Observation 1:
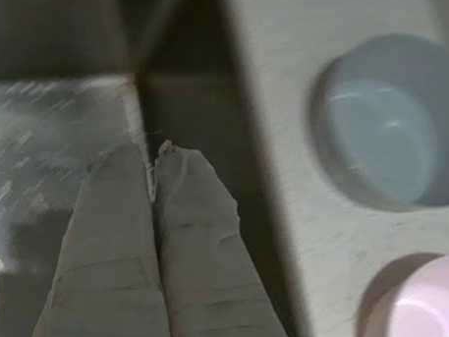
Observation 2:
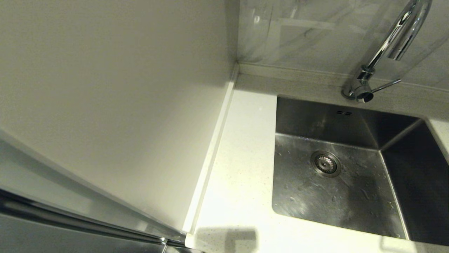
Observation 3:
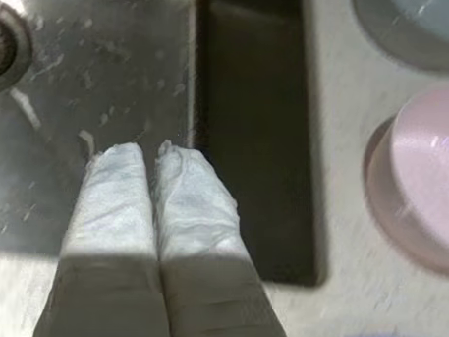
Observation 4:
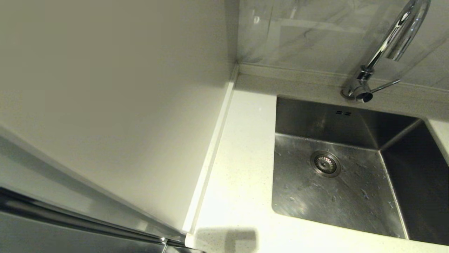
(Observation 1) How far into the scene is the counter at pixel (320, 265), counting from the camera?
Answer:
I'd say 17.4 in.
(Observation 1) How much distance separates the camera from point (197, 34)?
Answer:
Looks like 21.2 in.
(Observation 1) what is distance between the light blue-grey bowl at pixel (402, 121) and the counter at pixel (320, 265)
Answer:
I'd say 5.2 in.
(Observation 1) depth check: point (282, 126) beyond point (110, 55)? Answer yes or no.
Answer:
No
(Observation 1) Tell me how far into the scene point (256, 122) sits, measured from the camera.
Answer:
It's 18.3 in away.
